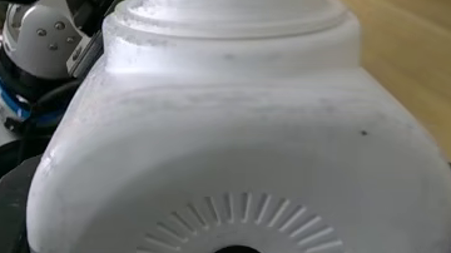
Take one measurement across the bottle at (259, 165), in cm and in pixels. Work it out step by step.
Real size: about 5.3 cm
Opposite edges: (39, 165), (447, 165)
Size in pixels = 447 - 39 = 408 px
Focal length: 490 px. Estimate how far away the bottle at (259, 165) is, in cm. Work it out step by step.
Depth = focal length * real size / size in pixels = 490 * 5.3 / 408 = 6.4 cm
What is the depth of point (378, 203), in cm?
6.1
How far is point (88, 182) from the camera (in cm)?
6.0
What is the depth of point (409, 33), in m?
0.35
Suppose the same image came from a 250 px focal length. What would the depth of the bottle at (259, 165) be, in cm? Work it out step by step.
Depth = focal length * real size / size in pixels = 250 * 5.3 / 408 = 3.2 cm
